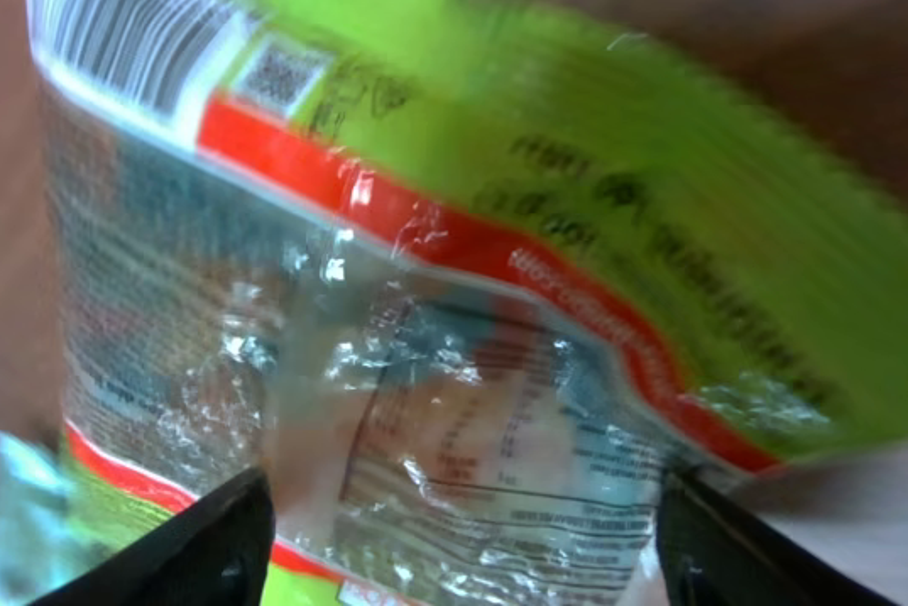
Relative to my fingertips, how far to the side is the packet at 481,278, in meters? Use signs: + is right.
Answer: 0.003
depth of the packet at 481,278
Measure in meters.
Answer: 0.082
